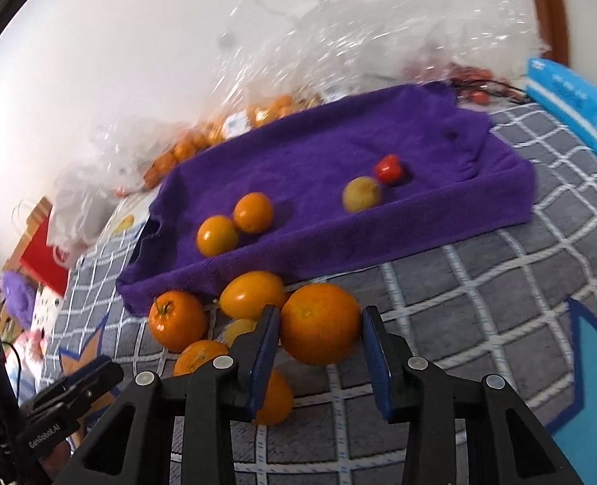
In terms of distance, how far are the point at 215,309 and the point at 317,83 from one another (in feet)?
1.036

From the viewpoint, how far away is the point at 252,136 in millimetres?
306

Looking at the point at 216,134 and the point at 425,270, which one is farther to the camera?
the point at 216,134

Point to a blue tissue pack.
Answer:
(583, 120)

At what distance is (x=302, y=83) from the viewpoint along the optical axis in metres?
0.342

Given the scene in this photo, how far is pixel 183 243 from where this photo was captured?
249 millimetres

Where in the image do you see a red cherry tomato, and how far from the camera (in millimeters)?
(389, 170), 185 millimeters

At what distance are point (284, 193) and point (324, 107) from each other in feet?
0.427

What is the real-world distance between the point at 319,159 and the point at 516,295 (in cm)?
21.5

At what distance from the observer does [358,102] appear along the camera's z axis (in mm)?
275

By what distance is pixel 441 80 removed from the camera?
26.2cm

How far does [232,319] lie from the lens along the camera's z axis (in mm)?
171

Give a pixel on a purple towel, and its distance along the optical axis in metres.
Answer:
[316,155], 0.268 metres

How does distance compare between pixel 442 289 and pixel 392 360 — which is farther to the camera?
pixel 442 289

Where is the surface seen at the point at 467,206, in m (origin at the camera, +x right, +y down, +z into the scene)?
(0.100, -0.022, 0.134)

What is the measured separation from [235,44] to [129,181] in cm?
28.9

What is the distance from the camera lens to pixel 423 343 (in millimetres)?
117

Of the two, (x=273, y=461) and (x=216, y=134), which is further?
(x=216, y=134)

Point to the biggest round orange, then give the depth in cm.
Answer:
(320, 325), 9.6 cm

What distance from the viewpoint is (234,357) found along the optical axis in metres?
0.081

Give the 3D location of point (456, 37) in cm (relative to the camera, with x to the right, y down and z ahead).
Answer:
(24.1, -33.1, 26.9)
